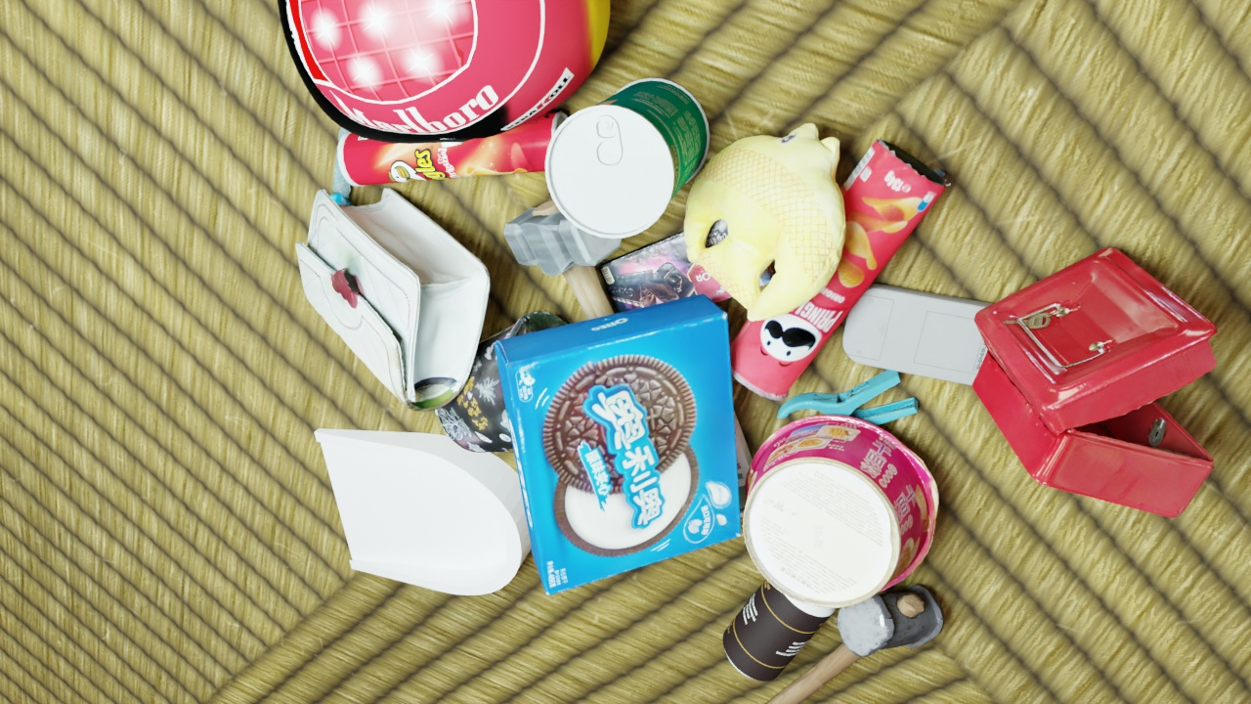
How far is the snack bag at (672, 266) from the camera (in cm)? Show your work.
Edge pixels: (600, 272), (726, 234)
Physical size parallel to the image plane ~ 12.2 cm
Size in pixels = sqrt((726 - 600)**2 + (272 - 234)**2) = 132 px
Focal length ~ 900 px
Depth = focal length * physical size / size in pixels = 900 * 12.2 / 132 = 83.2 cm
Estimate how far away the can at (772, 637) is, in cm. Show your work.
Edge pixels: (812, 605), (749, 677)
Physical size parallel to the image plane ~ 9.9 cm
Size in pixels = sqrt((812 - 749)**2 + (677 - 605)**2) = 96 px
Depth = focal length * physical size / size in pixels = 900 * 9.9 / 96 = 92.8 cm
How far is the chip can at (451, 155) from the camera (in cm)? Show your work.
Edge pixels: (336, 162), (550, 142)
Physical size parallel to the image plane ~ 19.6 cm
Size in pixels = sqrt((550 - 336)**2 + (162 - 142)**2) = 215 px
Depth = focal length * physical size / size in pixels = 900 * 19.6 / 215 = 82.0 cm
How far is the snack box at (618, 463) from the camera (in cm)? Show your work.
Edge pixels: (609, 315), (654, 563)
Physical size parallel to the image plane ~ 22.4 cm
Size in pixels = sqrt((654 - 609)**2 + (563 - 315)**2) = 252 px
Depth = focal length * physical size / size in pixels = 900 * 22.4 / 252 = 80.0 cm
